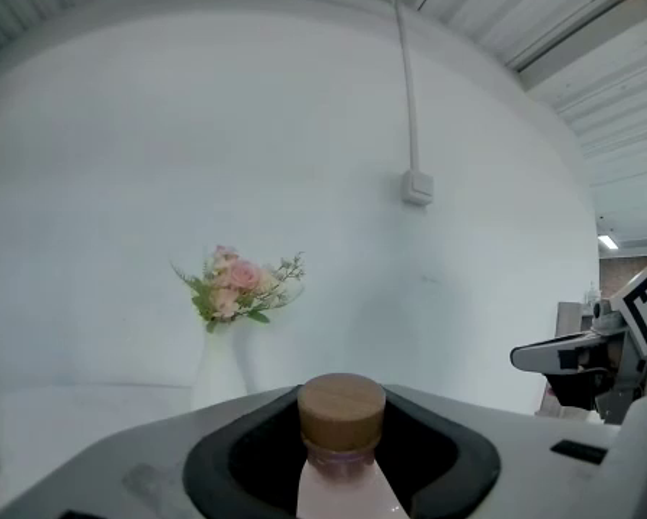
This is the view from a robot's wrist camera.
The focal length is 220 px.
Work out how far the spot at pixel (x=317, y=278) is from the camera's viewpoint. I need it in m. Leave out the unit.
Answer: 0.525
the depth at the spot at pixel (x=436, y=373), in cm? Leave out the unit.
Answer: 56.5
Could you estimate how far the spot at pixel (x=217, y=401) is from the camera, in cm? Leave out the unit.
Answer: 28.6
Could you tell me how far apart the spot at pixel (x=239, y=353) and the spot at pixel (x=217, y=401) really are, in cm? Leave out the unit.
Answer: 18.2
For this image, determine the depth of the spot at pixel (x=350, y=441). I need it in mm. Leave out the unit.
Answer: 63
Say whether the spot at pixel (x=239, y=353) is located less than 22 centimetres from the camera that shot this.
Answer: No.
